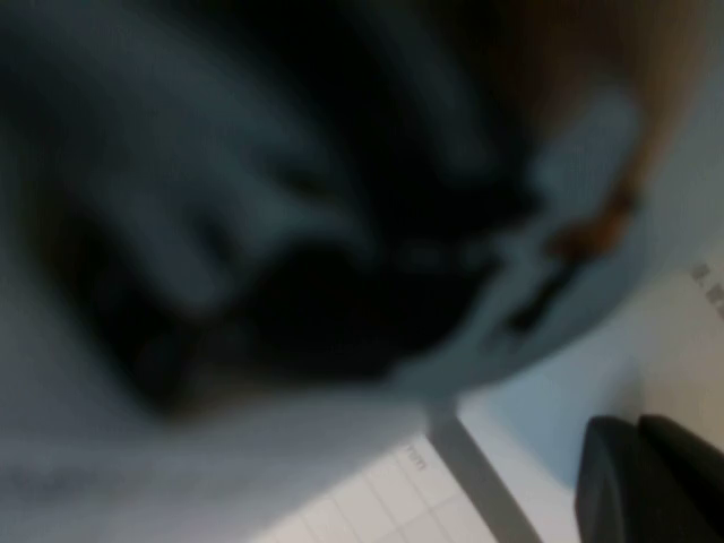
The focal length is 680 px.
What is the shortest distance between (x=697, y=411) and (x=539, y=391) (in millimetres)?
26

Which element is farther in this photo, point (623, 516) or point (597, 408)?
point (597, 408)

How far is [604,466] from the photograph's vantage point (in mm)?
104

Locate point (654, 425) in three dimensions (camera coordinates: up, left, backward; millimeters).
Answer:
(-22, -47, -110)

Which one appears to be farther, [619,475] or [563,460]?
[563,460]

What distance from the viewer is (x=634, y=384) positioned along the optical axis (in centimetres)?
12.2

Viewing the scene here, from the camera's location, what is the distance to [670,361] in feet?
0.390

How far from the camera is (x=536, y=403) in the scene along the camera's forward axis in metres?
0.129

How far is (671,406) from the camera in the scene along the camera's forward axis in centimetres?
11.8

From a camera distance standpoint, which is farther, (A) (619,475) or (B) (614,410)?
(B) (614,410)

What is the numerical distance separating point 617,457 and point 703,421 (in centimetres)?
2.6

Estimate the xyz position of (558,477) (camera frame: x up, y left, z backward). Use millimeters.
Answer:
(-35, -37, -128)

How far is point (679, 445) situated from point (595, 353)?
25 millimetres

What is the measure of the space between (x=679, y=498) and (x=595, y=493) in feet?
0.070

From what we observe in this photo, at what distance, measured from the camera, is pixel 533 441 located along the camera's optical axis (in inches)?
5.10

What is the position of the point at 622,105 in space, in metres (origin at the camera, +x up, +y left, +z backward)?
(0.030, -0.044, -0.116)

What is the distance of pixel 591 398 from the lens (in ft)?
0.411

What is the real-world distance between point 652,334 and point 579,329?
1.2 centimetres

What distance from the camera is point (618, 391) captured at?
123mm

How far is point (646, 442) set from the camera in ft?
0.344
